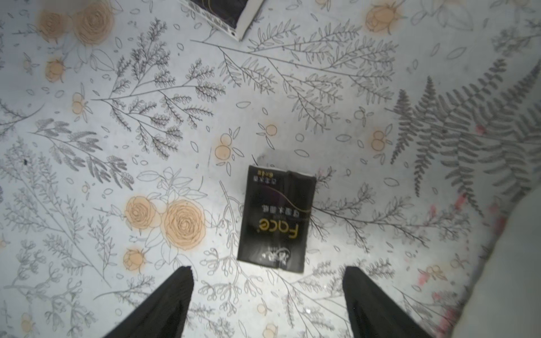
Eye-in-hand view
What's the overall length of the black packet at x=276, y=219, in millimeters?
That's around 62 mm.
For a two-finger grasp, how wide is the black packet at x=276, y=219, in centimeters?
About 4.4 cm.
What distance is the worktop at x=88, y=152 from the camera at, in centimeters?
It's 16.6 cm away.
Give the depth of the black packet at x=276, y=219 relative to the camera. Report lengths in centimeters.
Estimated at 12.5 cm.
